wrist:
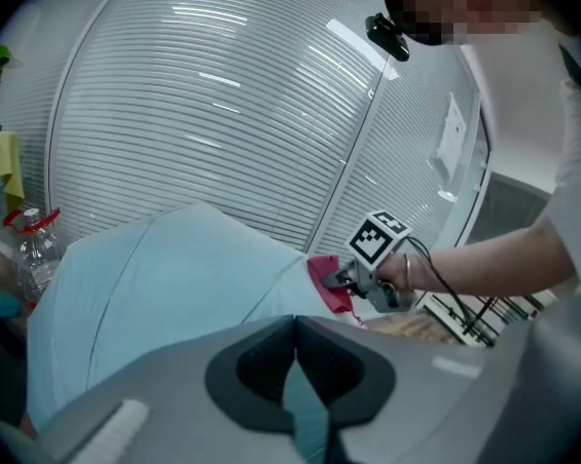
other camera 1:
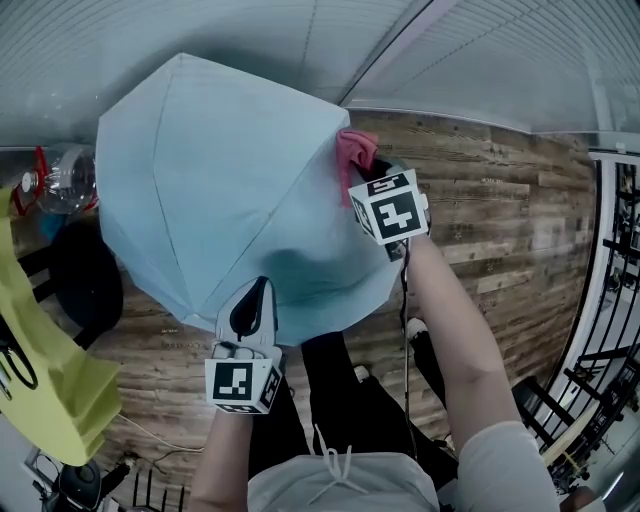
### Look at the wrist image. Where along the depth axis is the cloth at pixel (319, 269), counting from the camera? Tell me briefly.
Roughly 33.5 centimeters from the viewpoint.

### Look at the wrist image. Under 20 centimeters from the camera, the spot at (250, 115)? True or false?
false

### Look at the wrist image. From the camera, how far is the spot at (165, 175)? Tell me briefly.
37.7 centimeters, roughly.

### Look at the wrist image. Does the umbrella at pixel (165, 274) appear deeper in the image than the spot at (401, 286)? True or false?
false

